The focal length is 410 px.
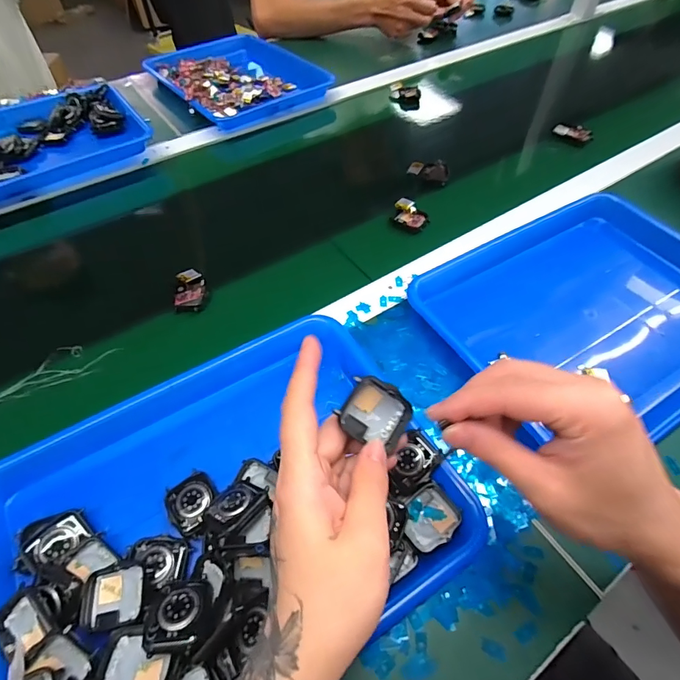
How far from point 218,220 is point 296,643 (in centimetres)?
98.1

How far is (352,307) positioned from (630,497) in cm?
30.9

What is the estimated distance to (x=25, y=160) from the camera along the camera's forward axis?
1.920 feet

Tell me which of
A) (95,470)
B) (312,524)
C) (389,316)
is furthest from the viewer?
(389,316)

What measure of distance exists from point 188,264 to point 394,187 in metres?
0.633

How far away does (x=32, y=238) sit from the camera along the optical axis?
0.592 metres

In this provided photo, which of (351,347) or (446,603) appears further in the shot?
(351,347)

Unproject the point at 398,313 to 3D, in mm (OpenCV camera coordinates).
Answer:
(64, -29, 445)

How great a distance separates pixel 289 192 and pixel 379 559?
1029 millimetres

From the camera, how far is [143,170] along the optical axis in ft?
2.080

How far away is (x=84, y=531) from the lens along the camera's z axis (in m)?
0.306

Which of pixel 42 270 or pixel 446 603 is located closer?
pixel 446 603

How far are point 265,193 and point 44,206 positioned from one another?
1.820 ft

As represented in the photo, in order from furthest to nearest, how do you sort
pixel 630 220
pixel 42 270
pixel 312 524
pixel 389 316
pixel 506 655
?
pixel 42 270 > pixel 630 220 > pixel 389 316 > pixel 506 655 > pixel 312 524

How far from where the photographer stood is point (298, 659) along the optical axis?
176mm

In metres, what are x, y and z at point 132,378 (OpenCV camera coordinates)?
(-0.234, 0.044, 0.461)

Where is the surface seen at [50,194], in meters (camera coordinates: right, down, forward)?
(-0.412, -0.208, 0.582)

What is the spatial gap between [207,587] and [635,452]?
271 mm

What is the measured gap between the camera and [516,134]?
121.8cm

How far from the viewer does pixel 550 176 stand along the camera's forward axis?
0.636 meters

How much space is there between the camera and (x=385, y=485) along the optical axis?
0.225 meters

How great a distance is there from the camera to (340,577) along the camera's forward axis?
184 mm

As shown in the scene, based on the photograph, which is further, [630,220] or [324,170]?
[324,170]
